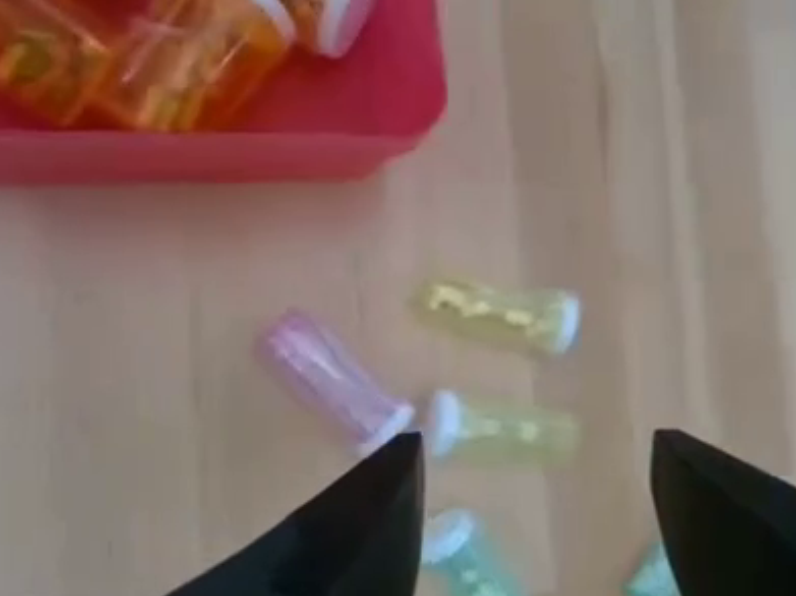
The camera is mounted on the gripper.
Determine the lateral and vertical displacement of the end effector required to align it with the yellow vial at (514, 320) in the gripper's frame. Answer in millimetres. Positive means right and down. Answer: 4, 29
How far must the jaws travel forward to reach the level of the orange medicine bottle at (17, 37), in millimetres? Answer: 129
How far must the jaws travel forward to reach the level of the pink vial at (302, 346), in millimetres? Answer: 136
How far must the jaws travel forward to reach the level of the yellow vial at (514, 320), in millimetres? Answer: 172
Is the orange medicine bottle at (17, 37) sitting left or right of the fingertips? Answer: left
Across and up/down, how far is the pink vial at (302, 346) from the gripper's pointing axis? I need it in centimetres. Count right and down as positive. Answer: -8, 3
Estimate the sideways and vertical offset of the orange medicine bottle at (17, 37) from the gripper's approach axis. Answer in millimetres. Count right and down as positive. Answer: -156, -77
